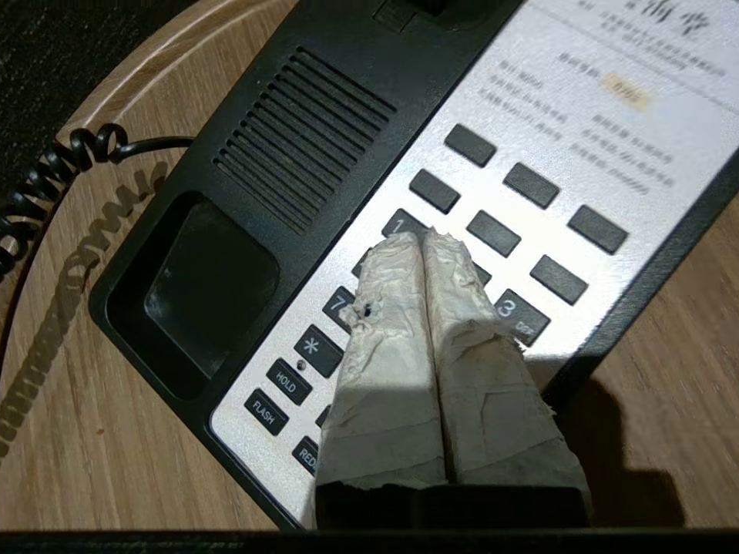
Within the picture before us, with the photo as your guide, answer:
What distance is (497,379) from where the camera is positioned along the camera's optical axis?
8.0cm

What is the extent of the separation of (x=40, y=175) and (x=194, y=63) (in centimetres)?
9.3

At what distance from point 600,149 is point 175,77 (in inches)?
8.18

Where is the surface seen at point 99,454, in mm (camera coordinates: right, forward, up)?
(-113, 206, -74)

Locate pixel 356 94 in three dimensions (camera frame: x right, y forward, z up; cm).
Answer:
(-0.5, 16.6, 6.1)

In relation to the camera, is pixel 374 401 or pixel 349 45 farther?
pixel 349 45

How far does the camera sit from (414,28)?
0.538ft

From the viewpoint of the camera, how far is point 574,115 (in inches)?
5.71

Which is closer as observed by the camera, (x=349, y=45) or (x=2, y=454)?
(x=349, y=45)

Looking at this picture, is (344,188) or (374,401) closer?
(374,401)

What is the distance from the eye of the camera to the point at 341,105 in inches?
6.63

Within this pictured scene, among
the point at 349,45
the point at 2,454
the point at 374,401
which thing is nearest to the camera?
the point at 374,401

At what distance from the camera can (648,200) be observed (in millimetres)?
135

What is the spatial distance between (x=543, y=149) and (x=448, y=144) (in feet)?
0.09

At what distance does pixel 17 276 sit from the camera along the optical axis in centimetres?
23.8

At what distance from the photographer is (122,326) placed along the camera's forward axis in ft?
0.61

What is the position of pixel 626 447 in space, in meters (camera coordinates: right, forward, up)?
(0.089, 0.169, -0.059)

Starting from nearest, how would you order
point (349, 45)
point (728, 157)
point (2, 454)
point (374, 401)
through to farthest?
1. point (374, 401)
2. point (728, 157)
3. point (349, 45)
4. point (2, 454)

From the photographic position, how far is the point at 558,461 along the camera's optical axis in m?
0.07

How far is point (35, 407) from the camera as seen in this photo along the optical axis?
0.723 ft

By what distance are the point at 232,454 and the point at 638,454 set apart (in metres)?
0.14

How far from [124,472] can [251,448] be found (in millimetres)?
77

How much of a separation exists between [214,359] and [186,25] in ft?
0.59
